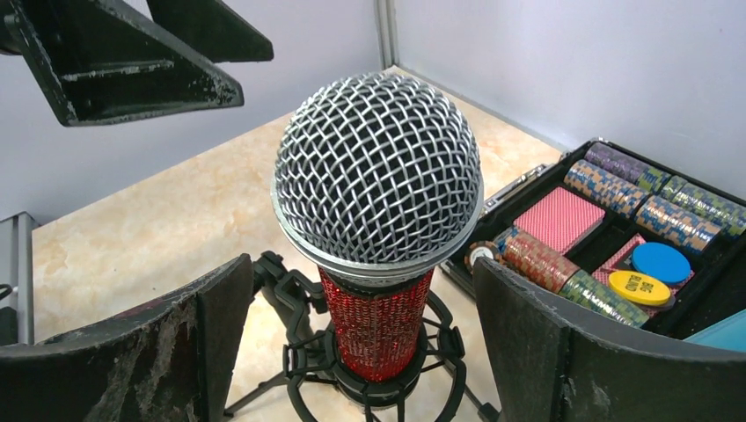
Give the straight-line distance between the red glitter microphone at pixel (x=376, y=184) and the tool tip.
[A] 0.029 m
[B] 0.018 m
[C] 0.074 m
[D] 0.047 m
C
